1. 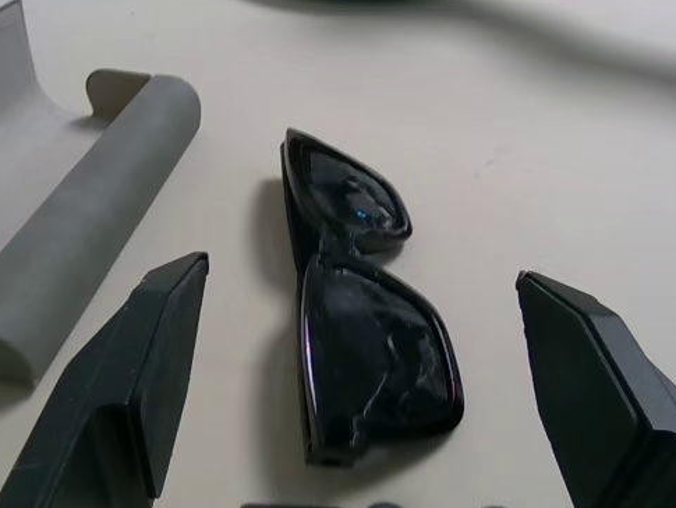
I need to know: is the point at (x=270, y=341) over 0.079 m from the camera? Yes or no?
yes
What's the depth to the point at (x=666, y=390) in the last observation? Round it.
0.09 m
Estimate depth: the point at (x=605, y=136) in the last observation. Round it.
0.30 m
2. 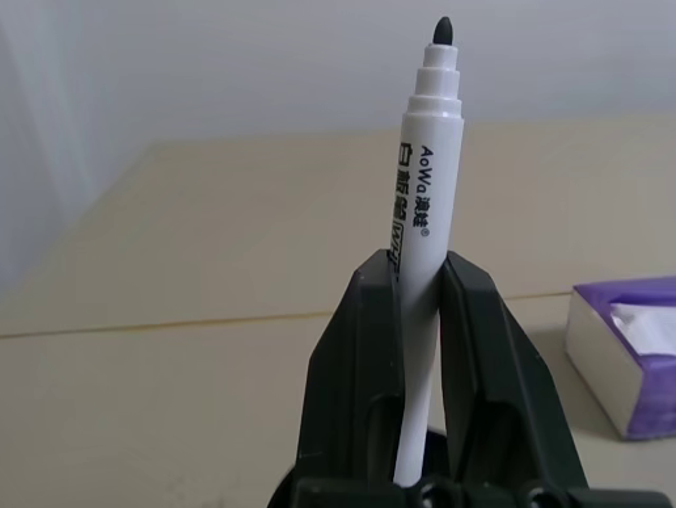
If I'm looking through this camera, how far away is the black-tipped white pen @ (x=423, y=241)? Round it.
0.12 m
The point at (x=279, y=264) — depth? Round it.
0.55 m
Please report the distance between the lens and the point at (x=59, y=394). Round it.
0.40 m
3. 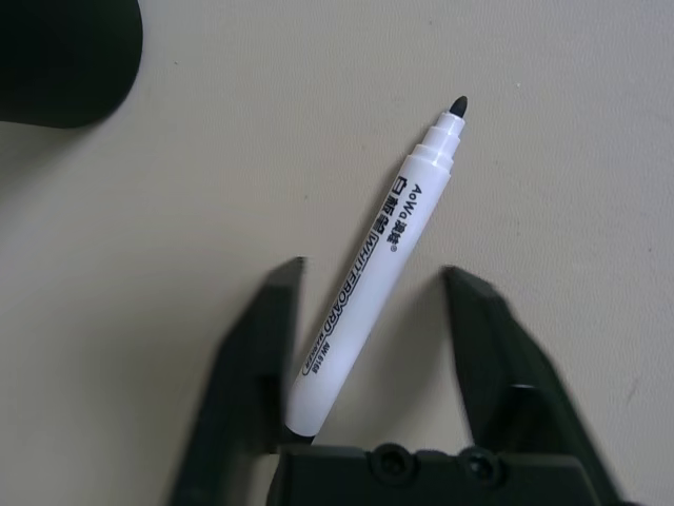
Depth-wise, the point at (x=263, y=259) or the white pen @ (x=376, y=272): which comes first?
the white pen @ (x=376, y=272)
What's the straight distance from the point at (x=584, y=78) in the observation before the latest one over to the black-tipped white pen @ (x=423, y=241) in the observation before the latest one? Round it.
1.06 m
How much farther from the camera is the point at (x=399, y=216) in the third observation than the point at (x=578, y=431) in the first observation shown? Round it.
0.03 m
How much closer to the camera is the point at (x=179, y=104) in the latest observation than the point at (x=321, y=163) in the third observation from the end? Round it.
0.09 m
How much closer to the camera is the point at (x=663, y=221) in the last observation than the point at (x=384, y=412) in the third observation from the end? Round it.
0.04 m
